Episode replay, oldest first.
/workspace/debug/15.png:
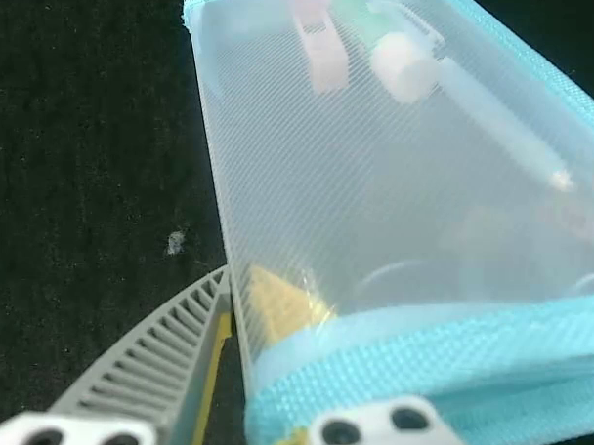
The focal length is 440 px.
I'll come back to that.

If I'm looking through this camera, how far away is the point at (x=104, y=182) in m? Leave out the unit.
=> 0.266
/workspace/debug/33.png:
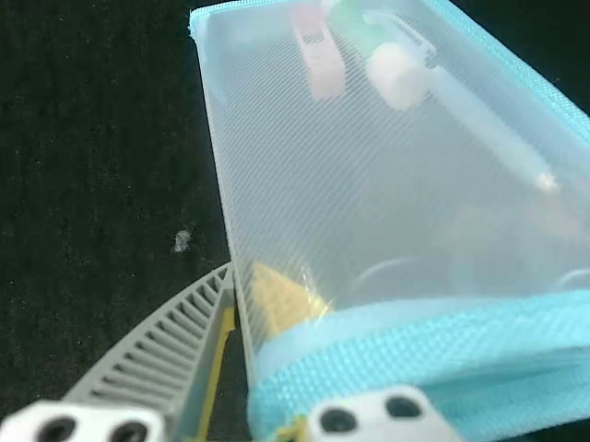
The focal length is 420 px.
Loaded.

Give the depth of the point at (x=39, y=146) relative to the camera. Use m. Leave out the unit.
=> 0.275
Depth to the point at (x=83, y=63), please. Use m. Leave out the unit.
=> 0.282
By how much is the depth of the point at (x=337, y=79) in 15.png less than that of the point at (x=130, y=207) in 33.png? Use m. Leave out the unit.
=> 0.054
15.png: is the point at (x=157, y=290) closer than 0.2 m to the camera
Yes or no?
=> No.
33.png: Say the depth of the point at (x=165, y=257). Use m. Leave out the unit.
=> 0.262
